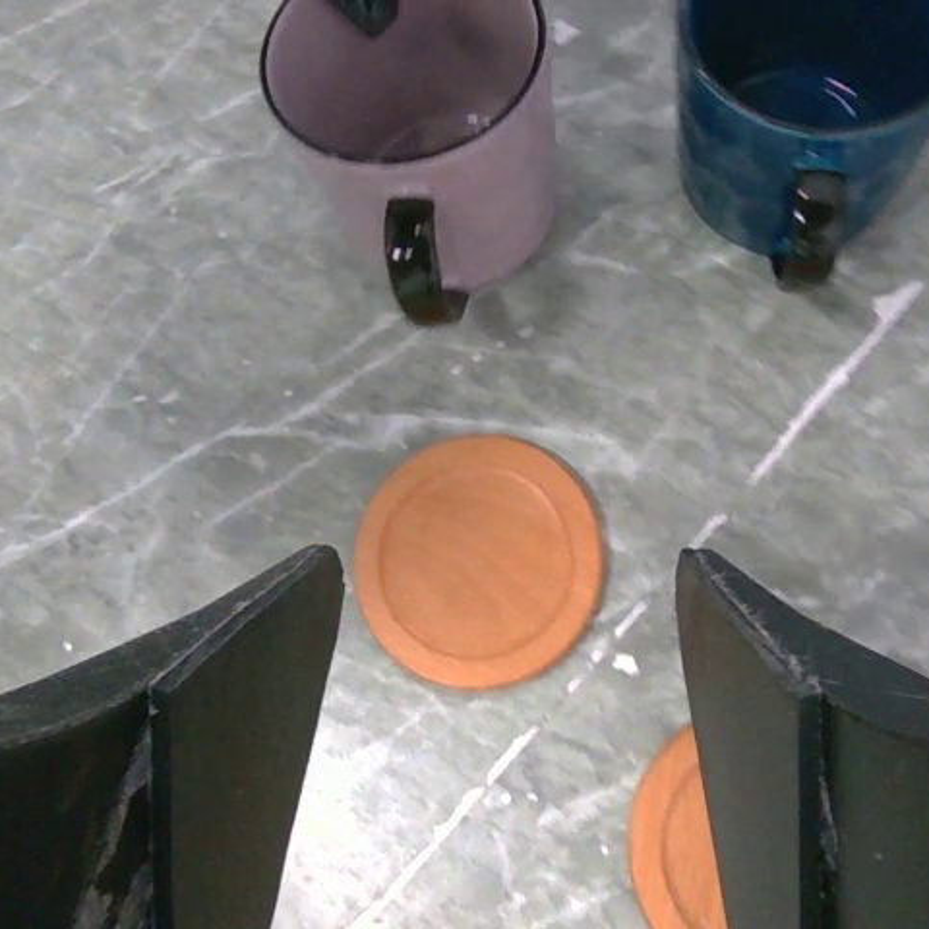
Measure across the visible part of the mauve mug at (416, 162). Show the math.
Real size ≈ 8.3 cm
Opposite edges: (306, 162), (554, 162)
Apparent size = 554 - 306 = 248 px
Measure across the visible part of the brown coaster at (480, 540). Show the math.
Real size ≈ 8.9 cm
Opposite edges: (479, 436), (479, 688)
Apparent size = 688 - 436 = 252 px
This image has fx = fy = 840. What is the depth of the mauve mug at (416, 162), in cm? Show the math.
Distance from the camera = focal length · real size / apparent size = 840 · 8.3 / 248 = 28.1 cm
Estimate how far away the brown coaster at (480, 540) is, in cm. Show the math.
Distance from the camera = focal length · real size / apparent size = 840 · 8.9 / 252 = 29.7 cm
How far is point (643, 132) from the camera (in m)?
0.338
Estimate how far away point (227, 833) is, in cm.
9.7
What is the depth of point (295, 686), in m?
0.122
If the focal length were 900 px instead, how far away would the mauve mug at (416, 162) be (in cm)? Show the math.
Distance from the camera = focal length · real size / apparent size = 900 · 8.3 / 248 = 30.1 cm
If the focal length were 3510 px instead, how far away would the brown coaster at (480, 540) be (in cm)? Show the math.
Distance from the camera = focal length · real size / apparent size = 3510 · 8.9 / 252 = 124.0 cm
